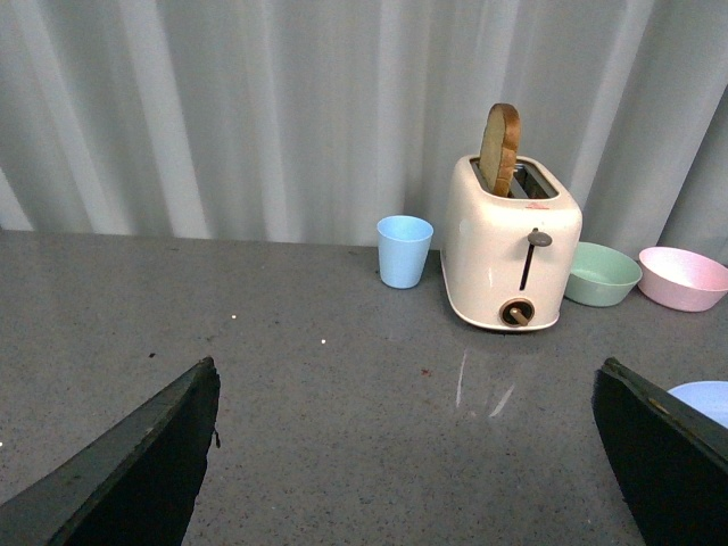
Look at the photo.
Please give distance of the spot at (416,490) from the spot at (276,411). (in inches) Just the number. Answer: 6.1
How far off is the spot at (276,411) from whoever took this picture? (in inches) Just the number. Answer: 17.7
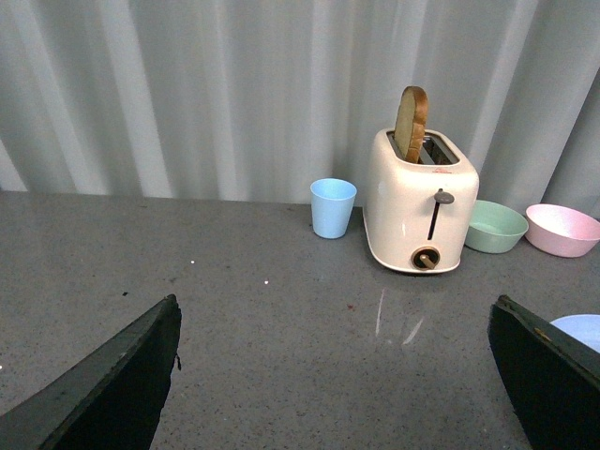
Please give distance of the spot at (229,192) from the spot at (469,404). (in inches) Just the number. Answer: 21.4
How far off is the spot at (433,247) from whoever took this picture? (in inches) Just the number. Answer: 20.6
